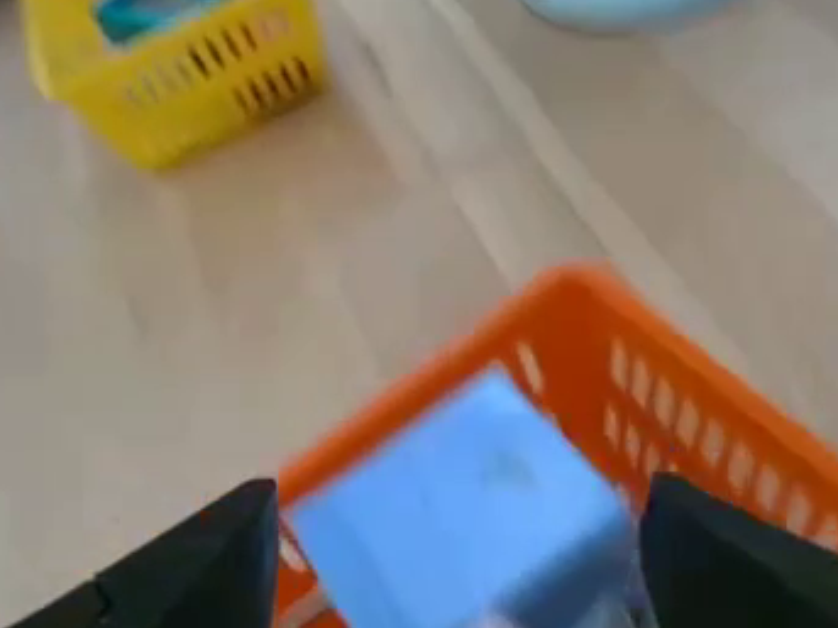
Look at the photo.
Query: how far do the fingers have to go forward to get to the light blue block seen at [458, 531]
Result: 33 millimeters more.
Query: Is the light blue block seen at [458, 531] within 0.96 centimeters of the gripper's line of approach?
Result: No
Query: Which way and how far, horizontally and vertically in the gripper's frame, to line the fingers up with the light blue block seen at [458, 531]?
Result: Shift 2 millimeters right and 23 millimeters down.
